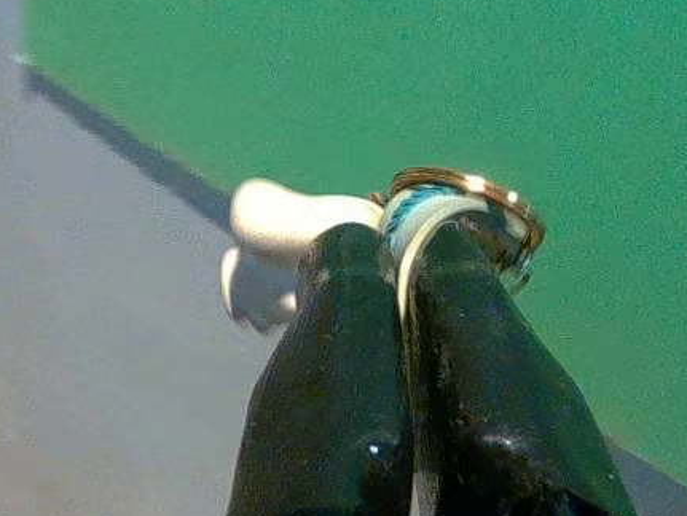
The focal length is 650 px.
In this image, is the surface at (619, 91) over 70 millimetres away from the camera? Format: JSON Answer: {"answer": true}
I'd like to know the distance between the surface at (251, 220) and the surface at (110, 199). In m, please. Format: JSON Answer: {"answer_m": 0.202}
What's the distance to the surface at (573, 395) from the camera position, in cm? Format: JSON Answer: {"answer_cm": 6.6}
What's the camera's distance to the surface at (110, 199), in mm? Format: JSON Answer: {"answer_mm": 290}
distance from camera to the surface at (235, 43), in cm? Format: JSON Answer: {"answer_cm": 20.9}
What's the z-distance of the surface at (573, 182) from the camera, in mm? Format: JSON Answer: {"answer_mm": 183}
